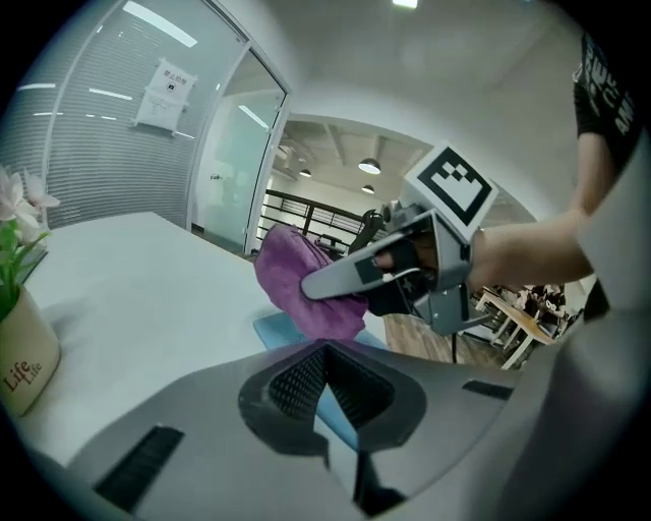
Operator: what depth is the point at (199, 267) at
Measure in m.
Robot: I'd estimate 0.271 meters.
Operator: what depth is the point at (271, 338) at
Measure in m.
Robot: I'd estimate 0.179 meters.
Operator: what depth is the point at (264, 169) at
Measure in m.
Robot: I'd estimate 1.809 meters.
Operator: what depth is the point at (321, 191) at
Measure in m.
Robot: I'd estimate 4.924 meters.
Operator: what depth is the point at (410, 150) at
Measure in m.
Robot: I'd estimate 2.966 meters.
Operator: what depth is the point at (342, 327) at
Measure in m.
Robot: I'd estimate 0.132 meters.
